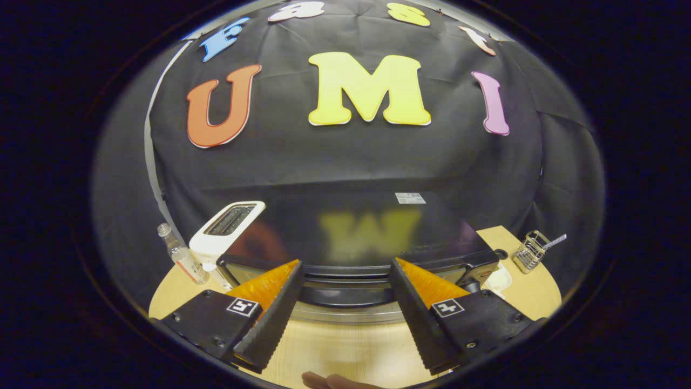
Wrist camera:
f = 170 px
Prompt: How far is the spot at pixel <438, 155> from where the picture was taken (inches)?
Response: 18.2

Prompt: What's the camera depth reading for the spot at pixel <219, 177> (inches)?
Response: 17.9

Prompt: How far away from the viewer does the spot at pixel <471, 213> sit (inches)?
Response: 21.1

Prompt: in the picture how much farther away the spot at pixel <212, 182> is than the spot at pixel <424, 80>
Use inches.
Response: 3.7

Prompt: The spot at pixel <339, 121> is how far from the camera (inches)?
Response: 16.6

Prompt: the camera and the spot at pixel <249, 116> more than 30 inches apart? (yes/no)
Response: No

